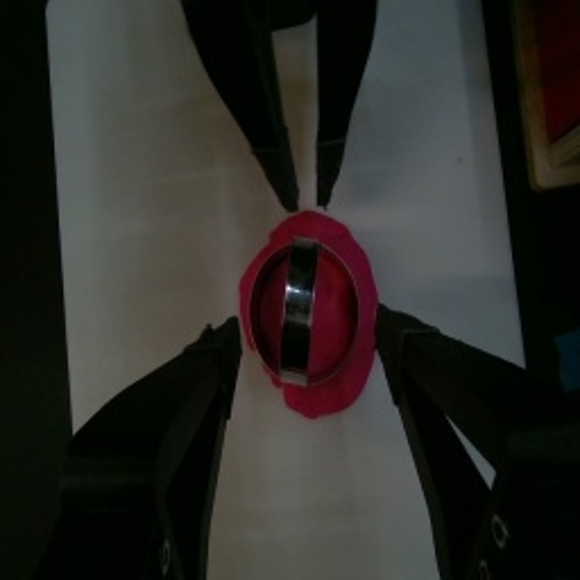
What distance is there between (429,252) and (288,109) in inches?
4.17

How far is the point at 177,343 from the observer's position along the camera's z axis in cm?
21.5

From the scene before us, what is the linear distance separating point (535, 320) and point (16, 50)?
1.120ft

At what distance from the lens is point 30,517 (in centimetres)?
21.9

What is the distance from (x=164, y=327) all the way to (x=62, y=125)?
11.6 cm

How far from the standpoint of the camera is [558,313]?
0.640 ft

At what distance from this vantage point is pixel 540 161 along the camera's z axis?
0.639ft

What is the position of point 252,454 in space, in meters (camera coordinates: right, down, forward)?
(-0.022, 0.073, 0.209)

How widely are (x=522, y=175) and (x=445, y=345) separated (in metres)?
0.142

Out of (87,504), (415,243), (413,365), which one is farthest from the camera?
(415,243)

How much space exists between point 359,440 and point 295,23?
0.193 metres

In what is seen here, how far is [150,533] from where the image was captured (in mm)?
68

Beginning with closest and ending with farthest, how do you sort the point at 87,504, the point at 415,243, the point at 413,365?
the point at 87,504, the point at 413,365, the point at 415,243

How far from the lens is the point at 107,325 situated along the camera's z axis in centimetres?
21.8

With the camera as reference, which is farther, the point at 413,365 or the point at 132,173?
the point at 132,173

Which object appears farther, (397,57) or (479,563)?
(397,57)

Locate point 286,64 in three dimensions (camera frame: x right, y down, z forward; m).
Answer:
(-0.002, -0.105, 0.219)

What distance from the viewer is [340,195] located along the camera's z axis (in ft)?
0.681

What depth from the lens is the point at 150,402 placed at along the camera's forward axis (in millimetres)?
86

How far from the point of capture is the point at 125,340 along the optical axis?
0.712 ft

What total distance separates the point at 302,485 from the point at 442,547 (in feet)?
0.375

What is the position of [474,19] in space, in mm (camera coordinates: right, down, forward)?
(108, -119, 205)

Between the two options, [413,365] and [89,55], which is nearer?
[413,365]
